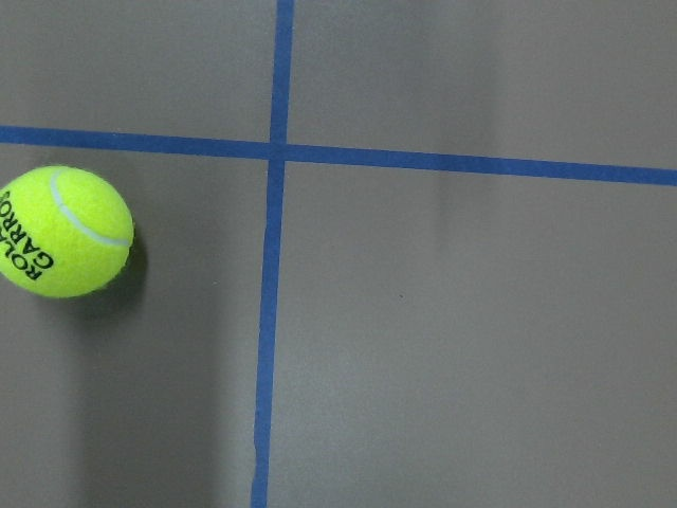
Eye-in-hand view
range to pixel 37,237 = 9.0 inches
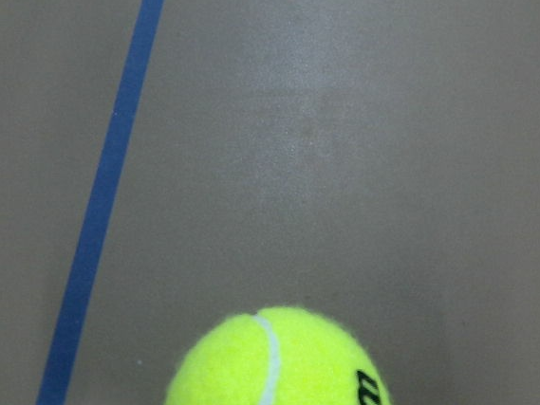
range to pixel 504,231 = 7.8 inches
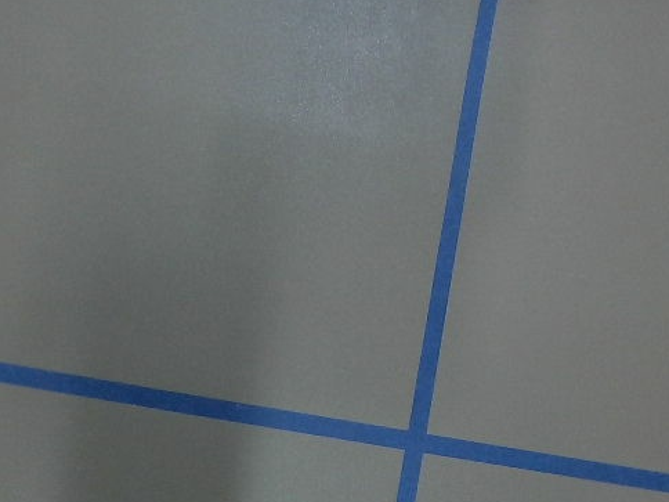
range to pixel 355,476 = 13.4 inches
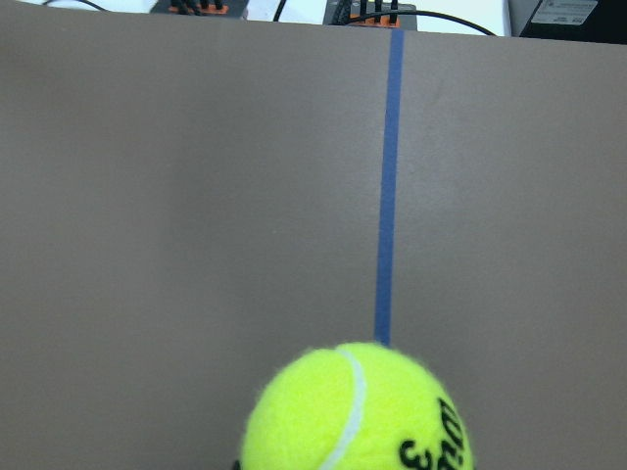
range to pixel 538,449 = 10.5 inches
